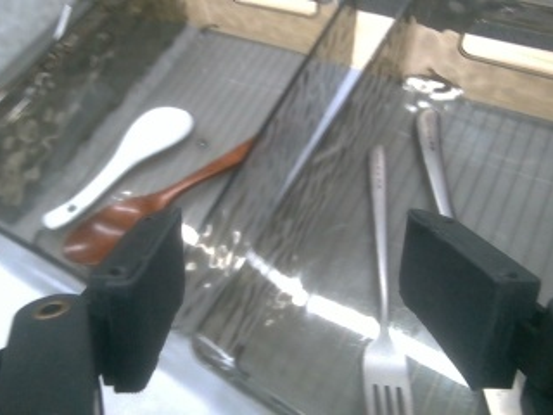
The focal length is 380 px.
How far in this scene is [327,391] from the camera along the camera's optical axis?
0.205 m

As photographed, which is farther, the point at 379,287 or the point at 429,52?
the point at 429,52

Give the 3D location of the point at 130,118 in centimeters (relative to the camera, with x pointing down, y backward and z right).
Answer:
(-7.6, -31.3, -12.4)

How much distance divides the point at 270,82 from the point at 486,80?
163 millimetres

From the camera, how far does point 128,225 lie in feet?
0.792

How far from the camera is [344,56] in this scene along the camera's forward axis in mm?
288

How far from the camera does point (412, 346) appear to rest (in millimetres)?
211

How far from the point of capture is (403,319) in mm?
218

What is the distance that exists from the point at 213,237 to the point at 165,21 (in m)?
0.271

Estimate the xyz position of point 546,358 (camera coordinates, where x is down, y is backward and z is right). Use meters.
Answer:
(0.025, -0.064, 0.045)

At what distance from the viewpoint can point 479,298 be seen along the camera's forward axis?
0.074 metres

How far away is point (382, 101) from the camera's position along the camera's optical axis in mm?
279

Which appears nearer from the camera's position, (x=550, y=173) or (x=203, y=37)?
(x=550, y=173)

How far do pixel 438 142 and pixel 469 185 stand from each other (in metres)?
0.038

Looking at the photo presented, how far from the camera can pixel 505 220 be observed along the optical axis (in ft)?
0.794

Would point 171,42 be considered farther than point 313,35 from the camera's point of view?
Yes

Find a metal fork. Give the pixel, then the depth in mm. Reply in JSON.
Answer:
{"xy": [381, 346], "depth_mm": 212}

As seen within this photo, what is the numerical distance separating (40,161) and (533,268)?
0.340 m
